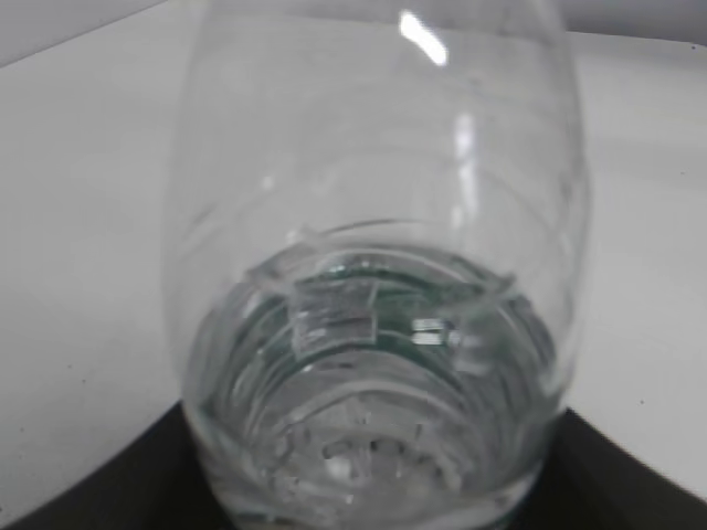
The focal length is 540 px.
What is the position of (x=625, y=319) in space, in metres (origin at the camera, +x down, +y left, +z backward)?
(0.027, -0.099, -0.200)

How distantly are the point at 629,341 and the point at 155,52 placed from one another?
40.0 centimetres

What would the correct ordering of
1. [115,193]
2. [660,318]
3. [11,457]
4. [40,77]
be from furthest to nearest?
[40,77] > [115,193] > [660,318] > [11,457]

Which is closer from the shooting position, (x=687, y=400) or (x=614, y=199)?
(x=687, y=400)

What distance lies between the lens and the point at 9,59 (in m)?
0.43

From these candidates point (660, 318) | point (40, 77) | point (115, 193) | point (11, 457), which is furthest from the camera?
point (40, 77)

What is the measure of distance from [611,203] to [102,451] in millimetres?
235

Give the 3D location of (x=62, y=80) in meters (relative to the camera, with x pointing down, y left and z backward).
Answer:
(-0.115, 0.201, -0.379)

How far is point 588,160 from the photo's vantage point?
297 mm

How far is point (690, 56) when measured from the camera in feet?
1.42

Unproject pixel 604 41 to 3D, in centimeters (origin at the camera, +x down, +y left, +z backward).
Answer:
(-17.3, -21.1, -46.0)

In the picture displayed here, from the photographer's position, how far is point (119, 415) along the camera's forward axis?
16.1 centimetres

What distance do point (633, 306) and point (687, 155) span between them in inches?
5.67

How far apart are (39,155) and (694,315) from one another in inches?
12.33

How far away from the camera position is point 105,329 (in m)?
0.19

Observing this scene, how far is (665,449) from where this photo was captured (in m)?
0.16

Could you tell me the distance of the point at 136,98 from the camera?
359 mm

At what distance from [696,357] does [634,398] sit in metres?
0.03

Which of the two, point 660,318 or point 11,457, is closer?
point 11,457

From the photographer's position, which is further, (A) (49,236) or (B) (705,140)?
(B) (705,140)

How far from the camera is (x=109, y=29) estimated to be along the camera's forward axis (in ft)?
1.58

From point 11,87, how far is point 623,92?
0.41m

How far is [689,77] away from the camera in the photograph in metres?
0.40
